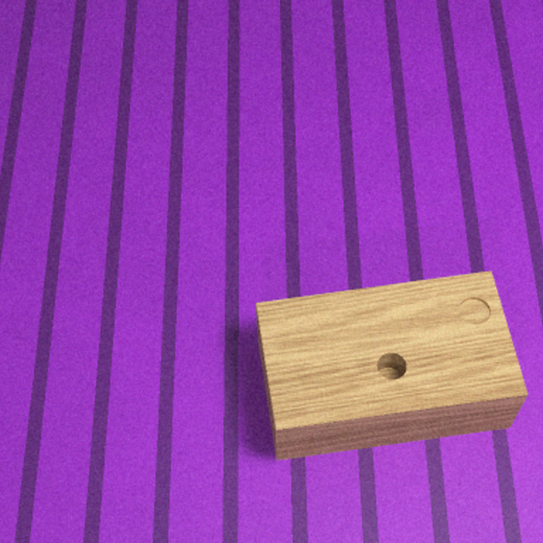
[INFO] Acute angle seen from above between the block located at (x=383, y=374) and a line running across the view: 8°
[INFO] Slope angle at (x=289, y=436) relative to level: 90°
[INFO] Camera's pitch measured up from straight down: 30°
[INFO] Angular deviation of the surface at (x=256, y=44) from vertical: 90°
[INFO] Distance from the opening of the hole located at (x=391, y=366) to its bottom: 2.3 cm
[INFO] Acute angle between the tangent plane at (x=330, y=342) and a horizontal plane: 0°
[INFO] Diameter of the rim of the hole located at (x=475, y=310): 2.0 cm
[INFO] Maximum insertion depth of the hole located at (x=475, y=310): 0.3 cm
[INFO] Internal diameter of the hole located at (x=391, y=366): 1.8 cm
